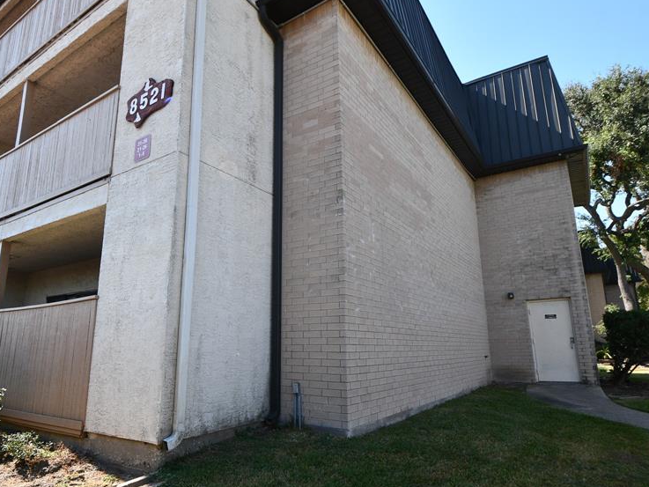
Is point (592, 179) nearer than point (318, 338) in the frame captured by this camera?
No

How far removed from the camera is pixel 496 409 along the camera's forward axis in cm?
771

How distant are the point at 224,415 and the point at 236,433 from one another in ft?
1.02

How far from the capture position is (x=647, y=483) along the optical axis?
14.4 feet

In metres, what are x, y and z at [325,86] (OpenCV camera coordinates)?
(0.00, -2.32, 6.36)

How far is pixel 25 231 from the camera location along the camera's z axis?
685 centimetres

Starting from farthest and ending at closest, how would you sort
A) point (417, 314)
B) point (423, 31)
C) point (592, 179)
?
point (592, 179), point (423, 31), point (417, 314)

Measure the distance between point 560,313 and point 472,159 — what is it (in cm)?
478

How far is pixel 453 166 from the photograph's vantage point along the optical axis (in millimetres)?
11658

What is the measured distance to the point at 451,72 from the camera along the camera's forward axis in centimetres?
1196

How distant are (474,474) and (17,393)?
6.08 m

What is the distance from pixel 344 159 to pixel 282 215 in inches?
47.7

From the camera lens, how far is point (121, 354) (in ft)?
15.4

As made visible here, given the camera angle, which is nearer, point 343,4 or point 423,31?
point 343,4

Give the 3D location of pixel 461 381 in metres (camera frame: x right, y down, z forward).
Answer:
(3.05, 3.10, 9.66)

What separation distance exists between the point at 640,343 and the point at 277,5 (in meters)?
11.2

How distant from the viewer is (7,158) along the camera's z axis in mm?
7782

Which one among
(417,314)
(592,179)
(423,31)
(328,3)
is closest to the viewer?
(328,3)

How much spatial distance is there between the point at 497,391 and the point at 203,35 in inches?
375

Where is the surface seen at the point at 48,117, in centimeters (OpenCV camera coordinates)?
(-647, -295, 970)

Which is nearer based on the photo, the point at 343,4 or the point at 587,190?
the point at 343,4

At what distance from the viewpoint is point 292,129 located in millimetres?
6583

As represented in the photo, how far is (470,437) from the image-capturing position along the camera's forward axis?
5.59 meters
